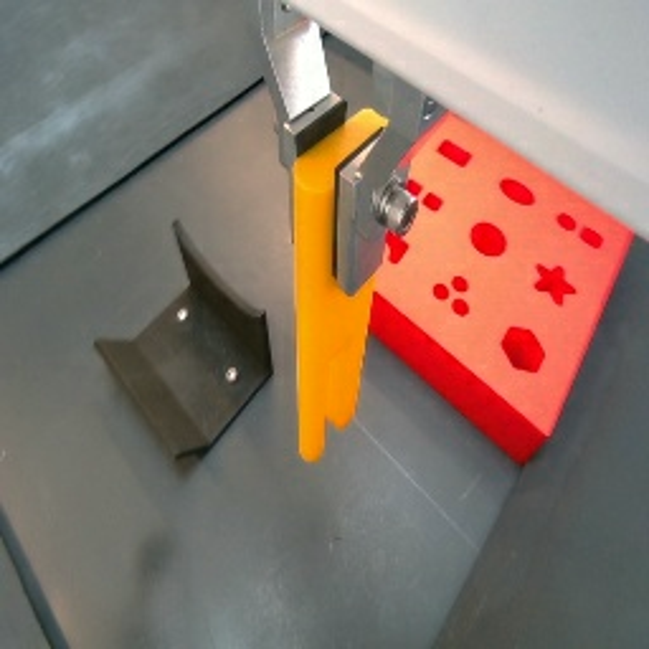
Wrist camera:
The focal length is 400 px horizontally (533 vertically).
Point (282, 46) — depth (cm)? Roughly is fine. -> 12
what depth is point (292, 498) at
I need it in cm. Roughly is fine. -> 33
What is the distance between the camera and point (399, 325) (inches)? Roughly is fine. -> 14
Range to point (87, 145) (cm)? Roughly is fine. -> 47
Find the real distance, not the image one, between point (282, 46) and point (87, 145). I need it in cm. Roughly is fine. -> 45
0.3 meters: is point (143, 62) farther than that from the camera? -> yes
